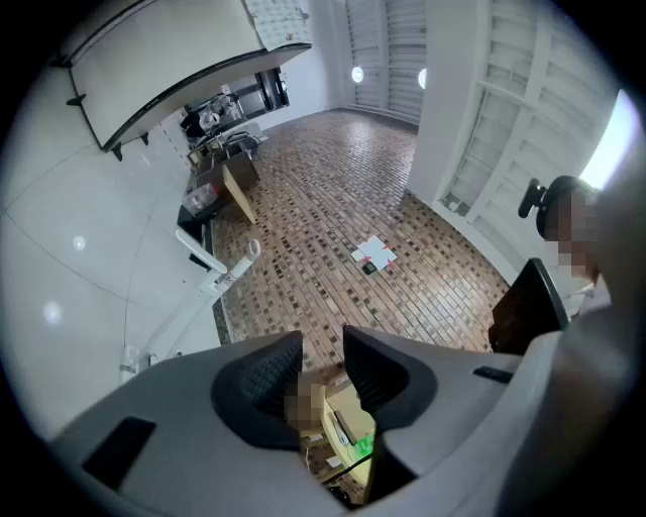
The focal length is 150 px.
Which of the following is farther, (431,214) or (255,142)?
(255,142)

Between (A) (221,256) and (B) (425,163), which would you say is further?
(A) (221,256)

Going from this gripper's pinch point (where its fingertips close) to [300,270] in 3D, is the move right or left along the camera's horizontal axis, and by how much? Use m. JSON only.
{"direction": "left", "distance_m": 0.213}

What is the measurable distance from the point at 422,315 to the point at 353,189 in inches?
60.22

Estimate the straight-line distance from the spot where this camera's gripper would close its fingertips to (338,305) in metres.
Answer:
1.049

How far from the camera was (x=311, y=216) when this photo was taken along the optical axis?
1612 mm

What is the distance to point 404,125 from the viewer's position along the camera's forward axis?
3.032 metres

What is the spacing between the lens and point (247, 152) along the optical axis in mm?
1798

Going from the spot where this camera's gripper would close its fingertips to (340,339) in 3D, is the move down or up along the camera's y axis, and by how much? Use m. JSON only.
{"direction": "down", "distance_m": 0.533}

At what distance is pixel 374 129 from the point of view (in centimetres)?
289.9

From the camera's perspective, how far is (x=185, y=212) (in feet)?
4.560

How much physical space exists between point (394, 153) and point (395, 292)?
2358 mm

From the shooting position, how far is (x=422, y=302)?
1011mm

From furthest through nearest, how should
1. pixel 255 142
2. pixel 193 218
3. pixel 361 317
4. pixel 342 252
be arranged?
1. pixel 255 142
2. pixel 193 218
3. pixel 342 252
4. pixel 361 317

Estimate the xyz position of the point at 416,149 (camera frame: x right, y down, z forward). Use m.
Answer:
(0.946, -1.085, 1.237)

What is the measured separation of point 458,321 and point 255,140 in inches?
170.31

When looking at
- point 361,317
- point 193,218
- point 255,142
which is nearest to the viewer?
point 361,317

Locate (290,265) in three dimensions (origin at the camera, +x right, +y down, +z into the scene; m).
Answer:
(-0.303, 0.085, 1.341)

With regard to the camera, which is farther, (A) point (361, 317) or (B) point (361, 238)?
(B) point (361, 238)

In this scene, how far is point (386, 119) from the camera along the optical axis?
133.28 inches

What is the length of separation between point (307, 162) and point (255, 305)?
2.301 m

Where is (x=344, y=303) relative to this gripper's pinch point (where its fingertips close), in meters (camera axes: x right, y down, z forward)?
(0.146, 0.306, 0.995)

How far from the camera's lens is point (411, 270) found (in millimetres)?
1153

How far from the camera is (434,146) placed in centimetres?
105.1

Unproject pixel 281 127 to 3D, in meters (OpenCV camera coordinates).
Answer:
(-1.395, -4.164, 4.002)

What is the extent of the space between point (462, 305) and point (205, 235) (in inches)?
112.79

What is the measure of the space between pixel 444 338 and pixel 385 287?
1.958ft
